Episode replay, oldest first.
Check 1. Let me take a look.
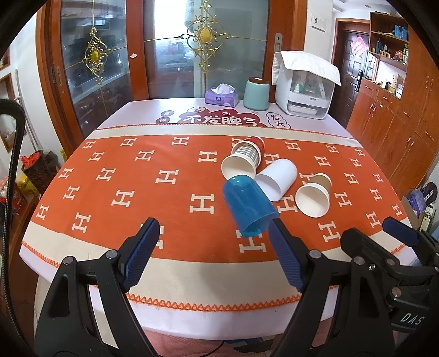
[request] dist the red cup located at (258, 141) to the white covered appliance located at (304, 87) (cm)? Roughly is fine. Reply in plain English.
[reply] The distance is about 45 cm.
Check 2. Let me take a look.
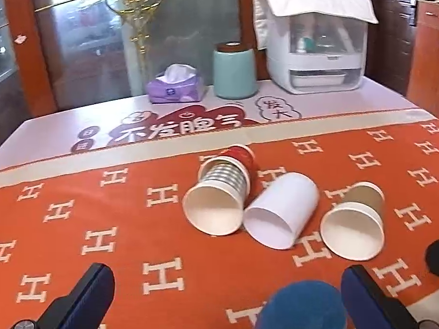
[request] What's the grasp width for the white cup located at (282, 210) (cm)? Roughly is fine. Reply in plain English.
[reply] I'd estimate 6 cm.
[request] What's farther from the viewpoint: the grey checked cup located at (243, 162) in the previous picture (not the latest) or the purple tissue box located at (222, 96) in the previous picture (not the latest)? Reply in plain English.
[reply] The purple tissue box, I'd say.
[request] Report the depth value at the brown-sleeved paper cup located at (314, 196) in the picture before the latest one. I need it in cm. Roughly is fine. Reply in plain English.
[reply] I'd say 29 cm.
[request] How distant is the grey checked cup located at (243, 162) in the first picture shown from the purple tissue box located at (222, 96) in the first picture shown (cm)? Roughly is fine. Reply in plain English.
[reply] Roughly 46 cm.
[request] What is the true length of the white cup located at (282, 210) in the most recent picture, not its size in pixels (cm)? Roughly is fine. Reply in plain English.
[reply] Around 10 cm long.
